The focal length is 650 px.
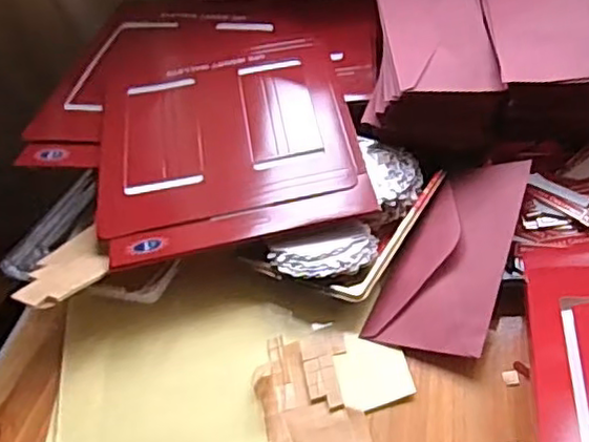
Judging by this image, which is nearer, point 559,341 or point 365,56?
point 559,341

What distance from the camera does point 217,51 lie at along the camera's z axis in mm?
683

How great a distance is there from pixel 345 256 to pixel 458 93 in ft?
0.553

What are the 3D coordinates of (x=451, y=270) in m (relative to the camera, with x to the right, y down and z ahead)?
(0.119, 0.037, 0.477)

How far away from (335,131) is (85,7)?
1.255 ft

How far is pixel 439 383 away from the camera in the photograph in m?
0.433

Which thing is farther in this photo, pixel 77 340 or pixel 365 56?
pixel 365 56

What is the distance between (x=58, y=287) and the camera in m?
0.503

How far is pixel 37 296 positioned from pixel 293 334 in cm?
16.7

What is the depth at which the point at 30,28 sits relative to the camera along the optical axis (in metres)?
0.840

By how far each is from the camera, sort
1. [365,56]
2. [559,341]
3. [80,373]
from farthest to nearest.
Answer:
[365,56] → [80,373] → [559,341]

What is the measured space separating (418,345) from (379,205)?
12.4cm

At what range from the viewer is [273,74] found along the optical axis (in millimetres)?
644

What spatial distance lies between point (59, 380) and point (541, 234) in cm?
36.0

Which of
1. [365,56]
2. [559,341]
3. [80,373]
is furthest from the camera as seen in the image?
[365,56]

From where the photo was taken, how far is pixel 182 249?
0.519 m

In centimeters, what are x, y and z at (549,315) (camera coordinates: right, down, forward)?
(16.1, 6.0, 38.9)

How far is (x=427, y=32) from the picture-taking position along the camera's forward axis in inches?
22.96

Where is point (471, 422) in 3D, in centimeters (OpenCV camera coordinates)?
(11.5, 12.9, 40.8)

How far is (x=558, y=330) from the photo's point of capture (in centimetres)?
37.3

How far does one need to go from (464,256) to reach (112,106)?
0.351 m

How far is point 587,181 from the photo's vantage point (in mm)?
512

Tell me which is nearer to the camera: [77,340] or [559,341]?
[559,341]
